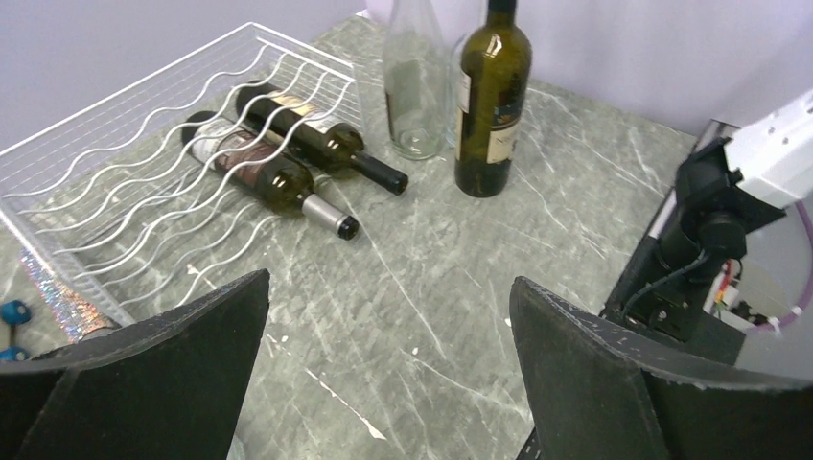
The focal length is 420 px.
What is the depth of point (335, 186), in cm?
58.4
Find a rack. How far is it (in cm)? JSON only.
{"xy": [108, 195], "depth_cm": 59.1}
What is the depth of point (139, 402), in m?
0.07
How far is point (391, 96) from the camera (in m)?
0.54
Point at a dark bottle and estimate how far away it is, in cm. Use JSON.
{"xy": [326, 141], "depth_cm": 53.6}
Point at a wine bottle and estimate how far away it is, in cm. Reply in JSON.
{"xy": [495, 59], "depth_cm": 40.7}
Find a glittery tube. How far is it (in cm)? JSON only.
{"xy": [80, 320], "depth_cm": 42.8}
